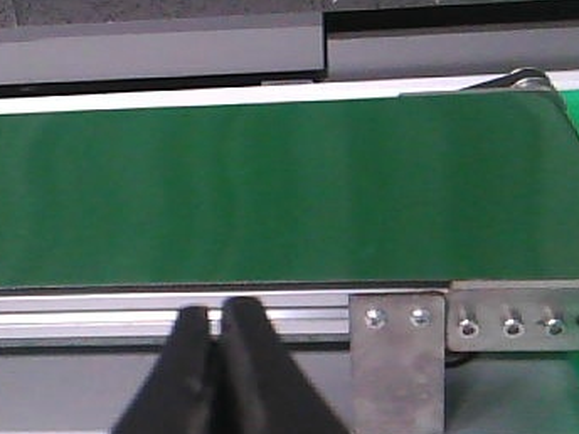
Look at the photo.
What's the camera depth reading for pixel (549, 36) in inches?
23.5in

I want the depth gap: how far behind pixel (446, 216) is pixel (135, 89) in inches?
11.3in

Is pixel (98, 318) nearer the camera than pixel (51, 2) is? Write 1 for yes and 0 for no.
1

distance camera pixel (490, 194)
Measure in inches.
13.5in

How far away from the viewer does pixel (330, 318) sit in inches?
12.0in

Find the distance between pixel (490, 194) and pixel (330, 318). Measure in inches.
3.5in

How much is the distance from pixel (98, 318) to pixel (51, 2) in inches?
13.3in

